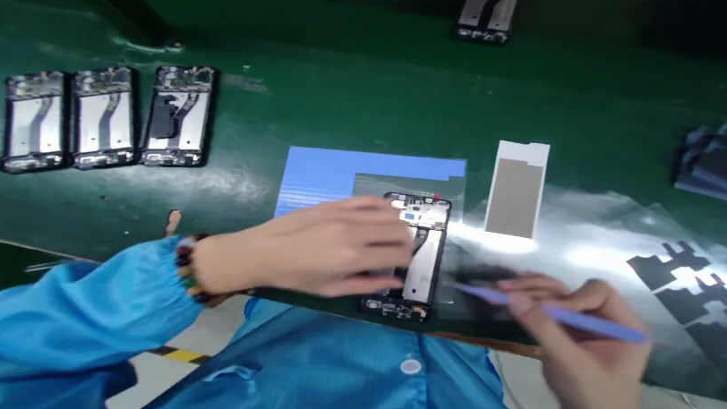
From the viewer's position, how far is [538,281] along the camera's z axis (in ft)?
0.797

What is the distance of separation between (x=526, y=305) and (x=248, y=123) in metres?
0.365

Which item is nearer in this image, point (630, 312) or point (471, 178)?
point (630, 312)

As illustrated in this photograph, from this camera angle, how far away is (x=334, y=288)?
0.725ft

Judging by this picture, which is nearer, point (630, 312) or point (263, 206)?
point (630, 312)

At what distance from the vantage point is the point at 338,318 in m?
0.341

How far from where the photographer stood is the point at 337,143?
1.048 ft

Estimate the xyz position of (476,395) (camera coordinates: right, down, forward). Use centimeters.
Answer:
(10.1, 22.8, 25.6)

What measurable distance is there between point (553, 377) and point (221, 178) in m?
0.383

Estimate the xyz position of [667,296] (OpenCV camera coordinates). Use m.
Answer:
(0.311, 0.125, 0.287)

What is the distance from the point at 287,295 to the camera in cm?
28.4

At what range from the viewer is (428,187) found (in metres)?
0.310

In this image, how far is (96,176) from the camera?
0.321m

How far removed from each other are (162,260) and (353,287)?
0.476 ft

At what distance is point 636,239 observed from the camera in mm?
298

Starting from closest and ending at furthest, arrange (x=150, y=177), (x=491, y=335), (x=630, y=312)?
(x=630, y=312)
(x=491, y=335)
(x=150, y=177)

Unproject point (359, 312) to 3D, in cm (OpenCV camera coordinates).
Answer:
(-0.4, 14.5, 28.8)

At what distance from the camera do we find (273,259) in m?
0.199

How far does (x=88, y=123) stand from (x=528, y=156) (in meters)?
0.523

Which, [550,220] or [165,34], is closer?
[550,220]

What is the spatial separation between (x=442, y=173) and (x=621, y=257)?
0.220m

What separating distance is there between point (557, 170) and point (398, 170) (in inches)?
6.96

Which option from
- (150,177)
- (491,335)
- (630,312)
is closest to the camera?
(630,312)
